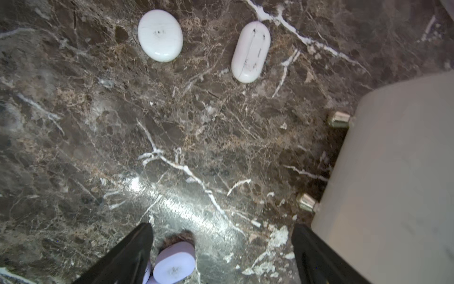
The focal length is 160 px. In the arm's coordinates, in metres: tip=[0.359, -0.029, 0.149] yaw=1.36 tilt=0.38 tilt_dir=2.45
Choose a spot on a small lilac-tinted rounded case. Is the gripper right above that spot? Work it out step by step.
Small lilac-tinted rounded case: pixel (174, 263)
Where the gripper would land: (204, 166)
Gap right in the image ~ -0.044 m
Gap up in the image ~ -0.120 m
Image right, in the arm's axes = (cos(yaw), sin(yaw)) = (cos(1.36), sin(1.36)) = (0.209, 0.978)
Image up, in the arm's axes = (-sin(yaw), cos(yaw)) = (-0.978, 0.209)
Move = gap right * image right + gap up * image up = -0.044 * (0.209, 0.978) + (-0.120) * (-0.978, 0.209) = (0.108, -0.068) m
Goal = tip + move = (0.359, -0.029) + (0.108, -0.068) = (0.467, -0.097) m
Distance to move = sqrt(0.108**2 + (-0.068)**2) = 0.128 m
Lined up (within 0.02 m)? 0.128 >= 0.02, so no
